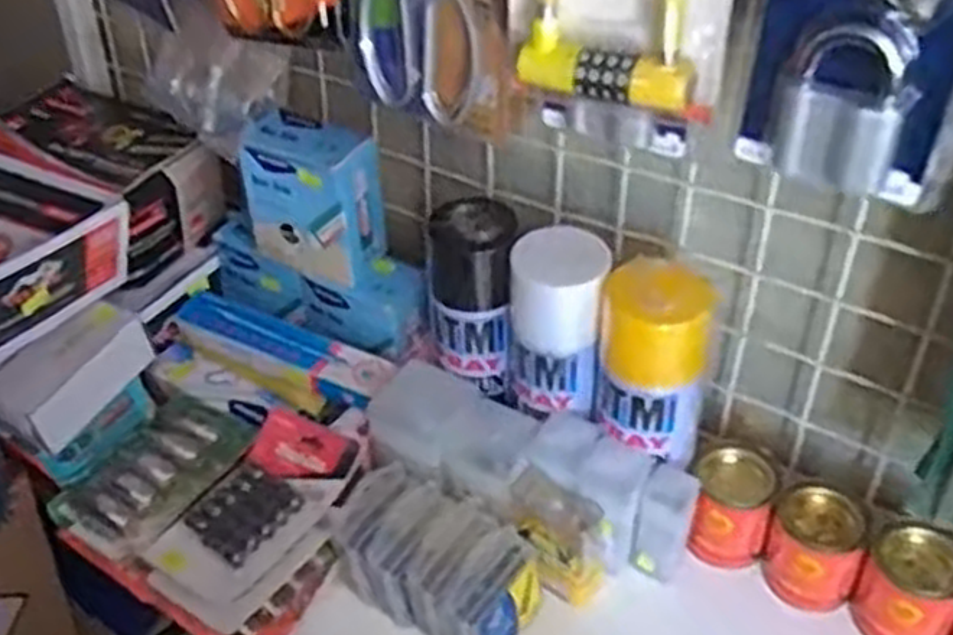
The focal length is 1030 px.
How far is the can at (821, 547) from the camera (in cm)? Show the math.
Endpoints: (814, 482), (814, 612)
True span ≈ 8.4 cm
Span in pixels = 612 - 482 = 130 px
Depth = focal length · true span / span in pixels = 1030 · 8.4 / 130 = 66.6 cm
